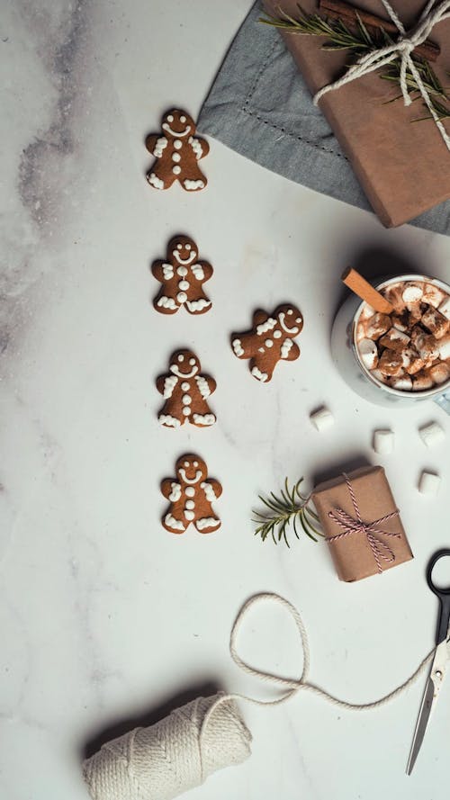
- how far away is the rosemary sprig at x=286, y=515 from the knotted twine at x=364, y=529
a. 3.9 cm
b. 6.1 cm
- b.
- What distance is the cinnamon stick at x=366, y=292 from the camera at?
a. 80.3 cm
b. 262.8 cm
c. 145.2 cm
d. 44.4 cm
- a.
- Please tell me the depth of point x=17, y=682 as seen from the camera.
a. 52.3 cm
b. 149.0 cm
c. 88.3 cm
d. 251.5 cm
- c.
